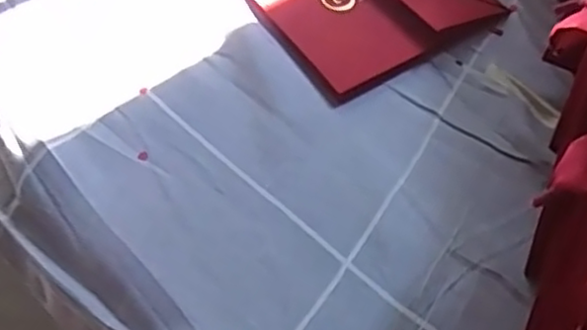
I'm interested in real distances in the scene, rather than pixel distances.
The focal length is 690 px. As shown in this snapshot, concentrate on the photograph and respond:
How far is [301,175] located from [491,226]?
4.10 inches

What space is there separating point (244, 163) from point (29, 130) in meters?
0.124

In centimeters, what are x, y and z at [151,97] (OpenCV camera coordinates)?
(-8.1, -3.9, 40.4)

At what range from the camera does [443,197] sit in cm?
36.6

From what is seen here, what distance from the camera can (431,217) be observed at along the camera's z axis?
35.9 centimetres

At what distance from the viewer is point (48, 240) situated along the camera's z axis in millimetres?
365

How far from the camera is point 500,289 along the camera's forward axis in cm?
33.4

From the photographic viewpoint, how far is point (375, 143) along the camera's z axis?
0.386m

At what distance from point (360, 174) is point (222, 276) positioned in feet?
0.305

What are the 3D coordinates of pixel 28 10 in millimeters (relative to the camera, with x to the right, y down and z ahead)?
(-168, -99, 449)

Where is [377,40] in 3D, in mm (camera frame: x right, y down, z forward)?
(52, -78, 424)

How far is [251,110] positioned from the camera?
0.400 metres

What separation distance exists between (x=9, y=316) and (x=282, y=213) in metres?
1.098

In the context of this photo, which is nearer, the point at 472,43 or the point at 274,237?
the point at 274,237

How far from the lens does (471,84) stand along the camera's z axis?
1.338 ft

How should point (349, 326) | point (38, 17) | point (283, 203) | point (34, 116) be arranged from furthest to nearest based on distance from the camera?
point (38, 17)
point (34, 116)
point (283, 203)
point (349, 326)

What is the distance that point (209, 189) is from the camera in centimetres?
36.6

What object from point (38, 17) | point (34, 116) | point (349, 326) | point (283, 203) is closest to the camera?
point (349, 326)

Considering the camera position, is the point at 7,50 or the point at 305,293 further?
the point at 7,50

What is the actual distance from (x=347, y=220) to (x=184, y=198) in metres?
0.085

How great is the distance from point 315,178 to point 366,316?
83 mm

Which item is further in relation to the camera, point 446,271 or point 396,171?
point 396,171

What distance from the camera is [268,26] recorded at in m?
0.431
